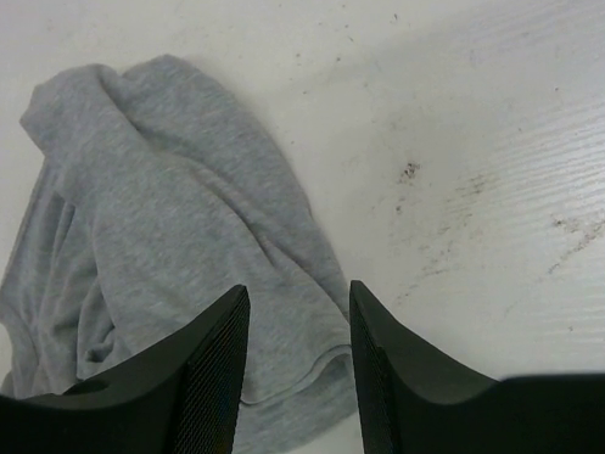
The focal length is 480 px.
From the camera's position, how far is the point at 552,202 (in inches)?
7.42

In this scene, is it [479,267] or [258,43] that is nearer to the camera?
[479,267]

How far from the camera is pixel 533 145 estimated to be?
0.195 m

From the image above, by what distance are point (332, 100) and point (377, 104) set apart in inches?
1.04

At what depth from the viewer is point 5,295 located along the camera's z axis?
1.305 feet

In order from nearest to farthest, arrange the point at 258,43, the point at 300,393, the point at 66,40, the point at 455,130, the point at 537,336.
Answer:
the point at 537,336
the point at 455,130
the point at 300,393
the point at 258,43
the point at 66,40

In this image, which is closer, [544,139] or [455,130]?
[544,139]

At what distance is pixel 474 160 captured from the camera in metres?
0.208

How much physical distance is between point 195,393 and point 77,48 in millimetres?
390

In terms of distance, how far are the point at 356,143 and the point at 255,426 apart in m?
0.157

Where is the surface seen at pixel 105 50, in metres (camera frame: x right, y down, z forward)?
(-0.151, -0.135, 0.369)

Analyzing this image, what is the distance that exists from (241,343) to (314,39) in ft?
0.617

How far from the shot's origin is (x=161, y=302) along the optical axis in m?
0.255

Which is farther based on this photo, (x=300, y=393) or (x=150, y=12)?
(x=150, y=12)

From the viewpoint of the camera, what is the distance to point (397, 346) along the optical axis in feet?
0.305

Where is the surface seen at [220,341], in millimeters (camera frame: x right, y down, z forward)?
(-18, 25, 104)

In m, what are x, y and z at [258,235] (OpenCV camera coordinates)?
(-0.022, 0.004, 0.247)

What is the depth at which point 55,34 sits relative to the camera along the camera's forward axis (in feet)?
1.355

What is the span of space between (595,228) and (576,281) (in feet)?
0.071

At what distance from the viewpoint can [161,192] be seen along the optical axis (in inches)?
9.89

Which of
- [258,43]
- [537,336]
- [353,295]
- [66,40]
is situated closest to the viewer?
[353,295]

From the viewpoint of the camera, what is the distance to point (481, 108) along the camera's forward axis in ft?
0.683

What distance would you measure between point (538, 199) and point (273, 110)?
0.488ft
